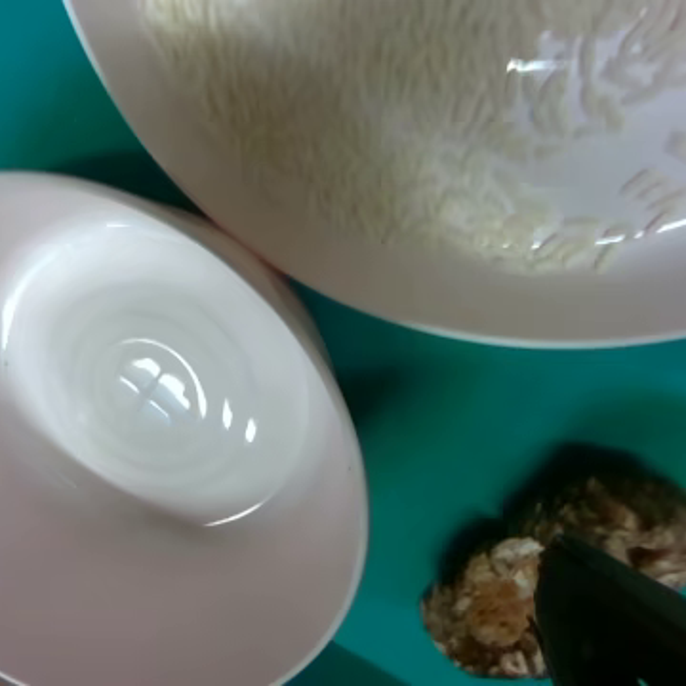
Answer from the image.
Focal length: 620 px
For the fingertips to be even with the white bowl at column 71, row 393, the arm must advance 7 centimetres.
The lateral shift required before the jaws line up with the white bowl at column 71, row 393 is 5 centimetres to the left.
